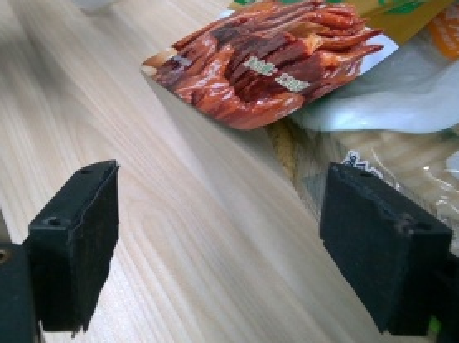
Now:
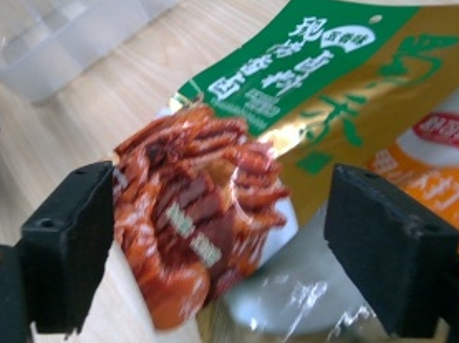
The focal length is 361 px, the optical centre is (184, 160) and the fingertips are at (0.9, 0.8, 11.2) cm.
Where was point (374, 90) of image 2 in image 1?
out of view
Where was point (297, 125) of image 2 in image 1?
out of view
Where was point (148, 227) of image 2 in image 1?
[221, 83]
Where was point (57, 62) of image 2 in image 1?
out of view
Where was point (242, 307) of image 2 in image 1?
[338, 117]
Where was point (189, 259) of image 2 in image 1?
[274, 92]
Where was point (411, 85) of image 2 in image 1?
out of view
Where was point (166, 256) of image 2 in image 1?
[246, 94]
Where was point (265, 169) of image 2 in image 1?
[350, 24]
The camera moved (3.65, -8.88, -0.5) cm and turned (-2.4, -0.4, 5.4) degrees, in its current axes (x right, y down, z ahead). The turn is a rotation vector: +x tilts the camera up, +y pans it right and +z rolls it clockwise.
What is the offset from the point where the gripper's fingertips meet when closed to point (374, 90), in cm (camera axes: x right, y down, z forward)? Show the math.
Match in image 1: out of view, so can't triangulate
Depth ≈ 18.7 cm
Right of the camera = (x − centre x) × depth / focal length = (374 − 184) × 18.7 / 361 = 9.8 cm
Down from the camera = (y − centre y) × depth / focal length = (90 − 160) × 18.7 / 361 = -3.6 cm
Offset = (right, down, depth) − fingertips = (9.8, -3.6, 18.7) − (0.9, 0.8, 11.2) = (8.9, -4.4, 7.5) cm
Would the fingertips close on that exact spot? no
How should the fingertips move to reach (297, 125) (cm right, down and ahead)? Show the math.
Match in image 1: out of view, so can't triangulate
Depth ≈ 19.1 cm
Right of the camera = (x − centre x) × depth / focal length = (297 − 184) × 19.1 / 361 = 6.0 cm
Down from the camera = (y − centre y) × depth / focal length = (125 − 160) × 19.1 / 361 = -1.9 cm
Offset = (right, down, depth) − fingertips = (6.0, -1.9, 19.1) − (0.9, 0.8, 11.2) = (5.1, -2.7, 7.9) cm
Would the fingertips close on that exact spot? no
